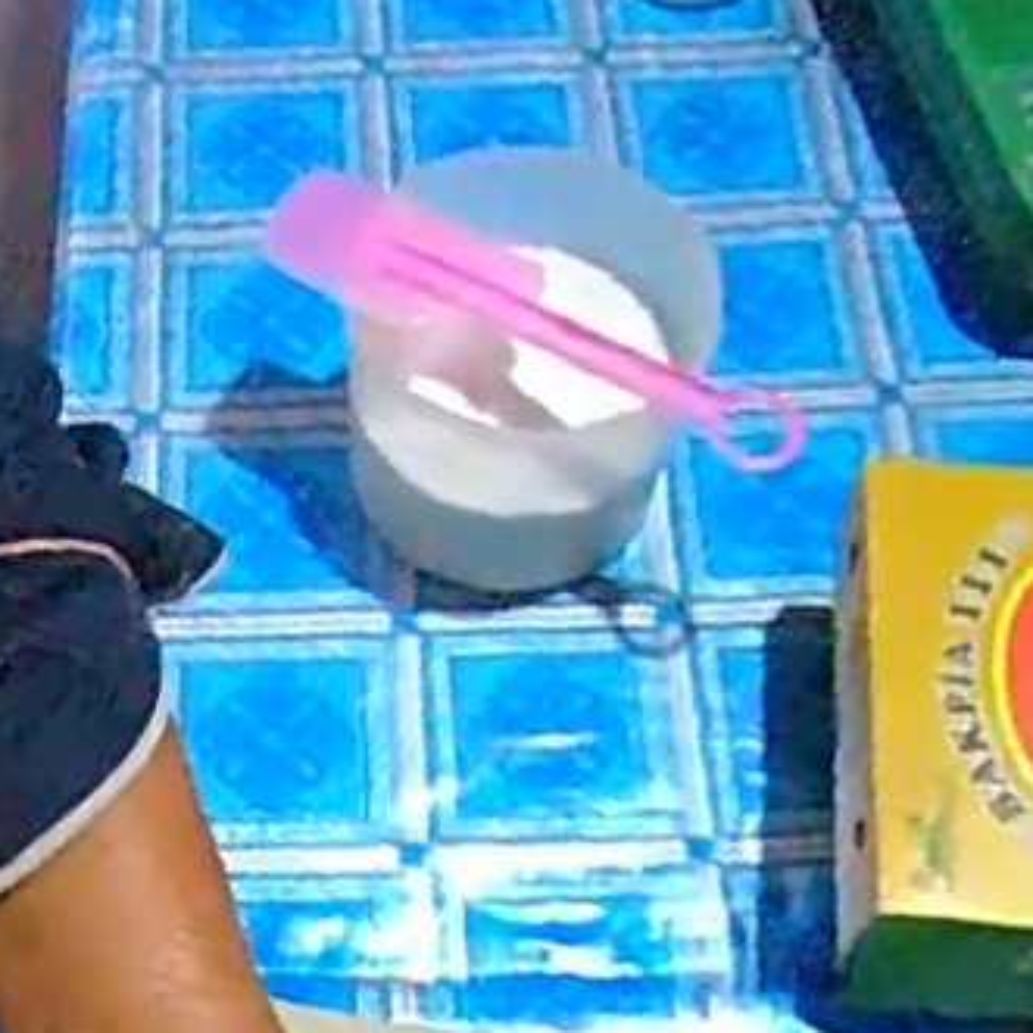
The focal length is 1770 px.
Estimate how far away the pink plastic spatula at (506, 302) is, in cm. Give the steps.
Opposite edges: (273, 207), (796, 450)
Real size ~ 19.4 cm
Size in the image = sqrt((796 - 273)**2 + (450 - 207)**2) = 577 px
Depth = focal length * real size / size in the image = 1770 * 19.4 / 577 = 59.5 cm
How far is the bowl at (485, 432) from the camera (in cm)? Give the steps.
Opposite edges: (528, 148), (528, 596)
Real size ~ 16.6 cm
Size in the image = 596 - 148 = 448 px
Depth = focal length * real size / size in the image = 1770 * 16.6 / 448 = 65.6 cm
